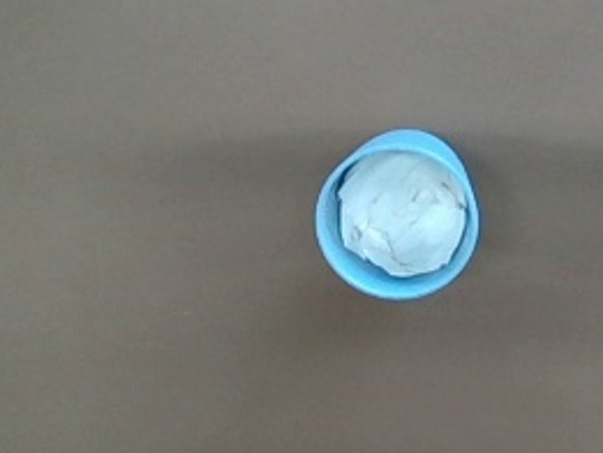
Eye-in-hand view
Input: camera to the spot at pixel (380, 197) distance pls
Report lengths in cm.
Output: 44.8 centimetres
Input: Please tell me the depth of the spot at pixel (537, 241) as seen from the camera. Report lengths in cm.
Output: 53.1 centimetres
Input: Estimate the distance from the camera to the spot at pixel (195, 322). Report lengths in cm.
Output: 58.7 centimetres
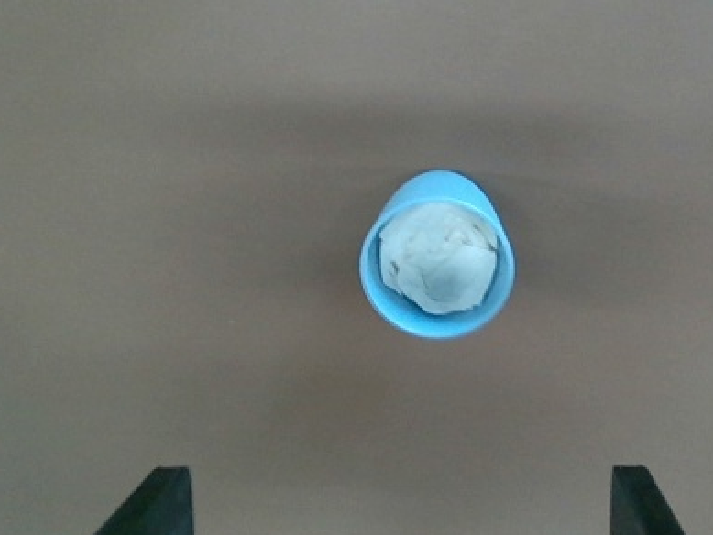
Input: camera to the spot at pixel (268, 409) distance pls
Report lengths in cm.
Output: 53.6 centimetres
Input: Please tell me the depth of the spot at pixel (411, 394) as seen from the camera. Report lengths in cm.
Output: 51.7 centimetres
Input: Estimate the distance from the camera to the spot at pixel (411, 497). Report lengths in cm.
Output: 55.2 centimetres
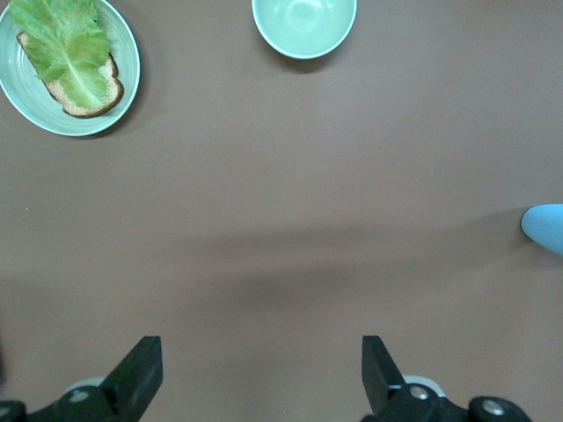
Input: camera to the spot at pixel (315, 381) distance pls
Report lengths in cm.
Output: 59.0 centimetres
Input: Please tell me the depth of the spot at pixel (372, 135) as seen from the camera. Report lengths in cm.
Output: 51.6 centimetres
Input: Estimate the distance from the camera to the spot at pixel (94, 254). Report lengths in cm.
Output: 54.6 centimetres
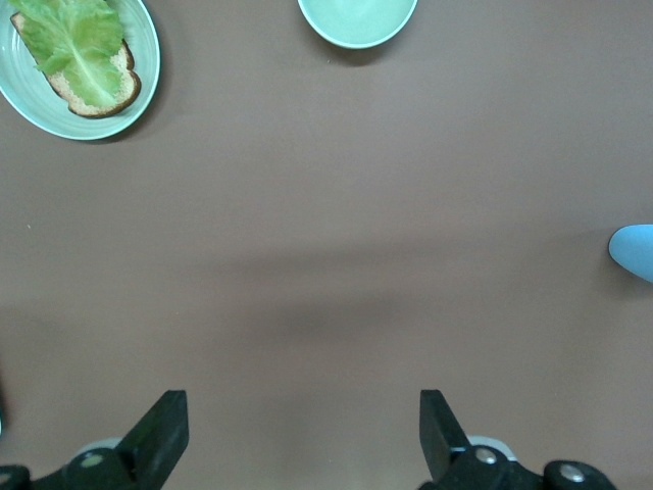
Input: camera to the spot at pixel (109, 298) distance pls
Report lengths in cm.
Output: 54.7 centimetres
Input: Please tell me the depth of the spot at pixel (614, 210) as seen from the camera. Report lengths in cm.
Output: 52.7 centimetres
Input: Estimate the distance from the camera to the spot at pixel (461, 363). Report lengths in cm.
Output: 57.4 centimetres
